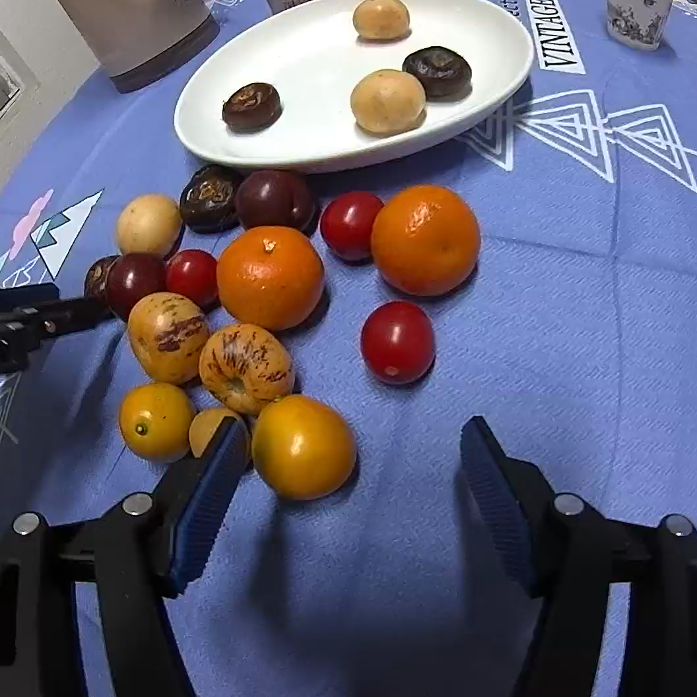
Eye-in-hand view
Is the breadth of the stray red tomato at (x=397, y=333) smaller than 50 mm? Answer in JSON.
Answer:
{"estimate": true}
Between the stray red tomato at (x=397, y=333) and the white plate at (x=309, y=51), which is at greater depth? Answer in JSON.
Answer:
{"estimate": "white plate"}
